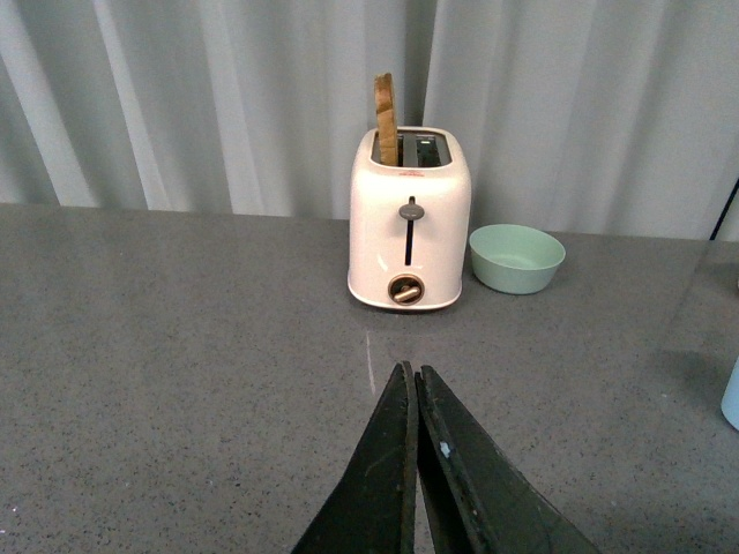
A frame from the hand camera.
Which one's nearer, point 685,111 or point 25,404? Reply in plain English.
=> Point 25,404 sits closer.
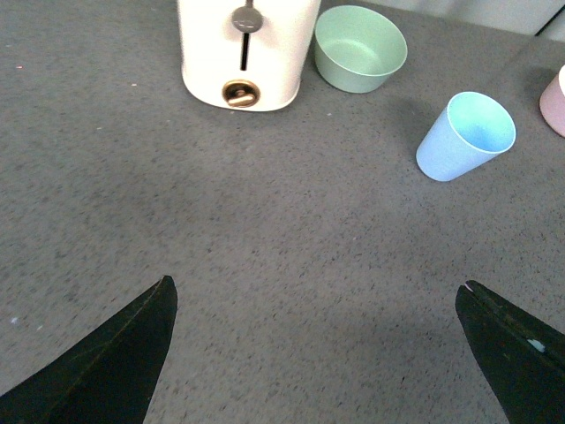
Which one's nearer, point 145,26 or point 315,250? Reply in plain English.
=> Point 315,250 sits closer.
